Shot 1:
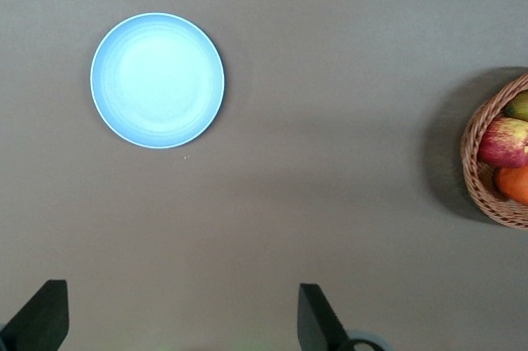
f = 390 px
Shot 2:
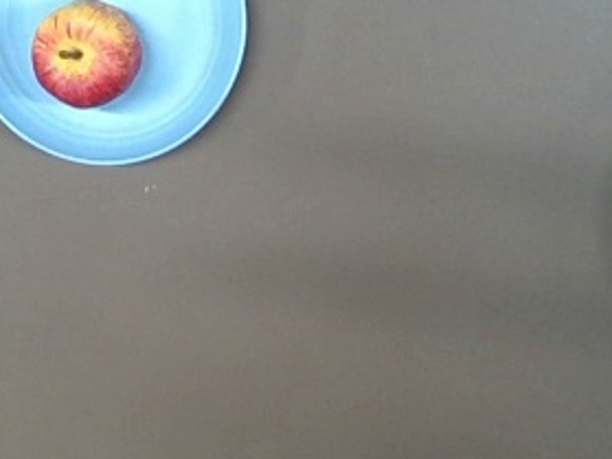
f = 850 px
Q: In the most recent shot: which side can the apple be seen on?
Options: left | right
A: left
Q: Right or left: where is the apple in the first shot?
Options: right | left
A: right
